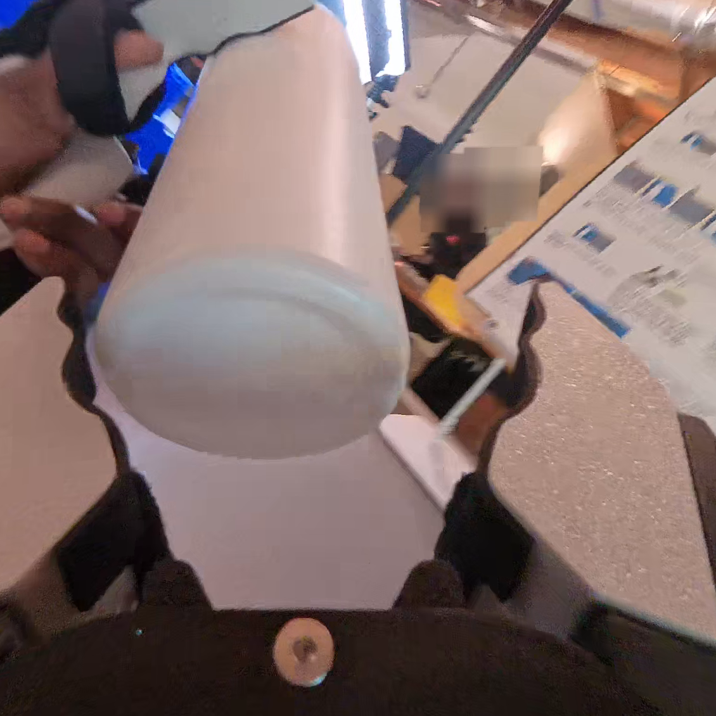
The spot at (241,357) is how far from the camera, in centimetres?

10.6 cm

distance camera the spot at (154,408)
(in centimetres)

11.5 cm

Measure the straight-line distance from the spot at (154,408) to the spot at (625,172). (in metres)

0.605 m

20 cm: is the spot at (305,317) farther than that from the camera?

no

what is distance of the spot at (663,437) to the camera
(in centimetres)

8.7 cm

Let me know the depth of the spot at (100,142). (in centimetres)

17.7 cm

